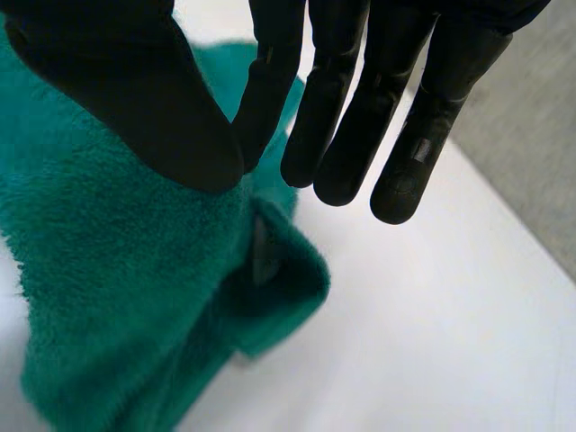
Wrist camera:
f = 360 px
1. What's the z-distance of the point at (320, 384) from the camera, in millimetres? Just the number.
229
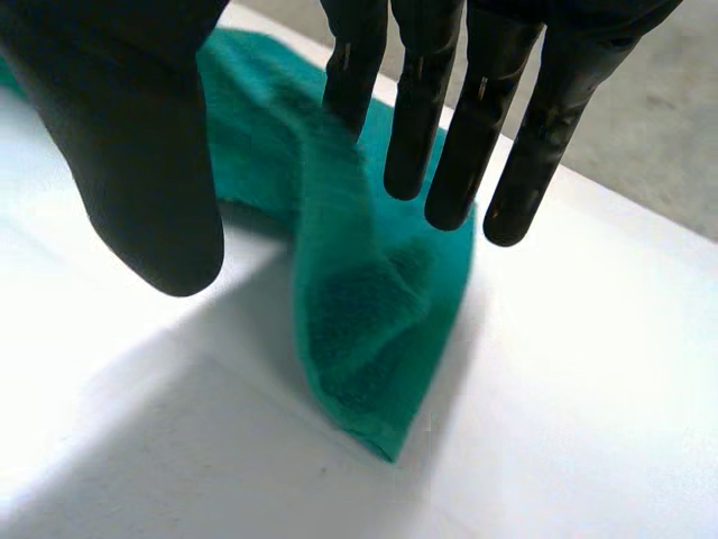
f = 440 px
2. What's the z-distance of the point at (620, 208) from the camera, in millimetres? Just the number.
508
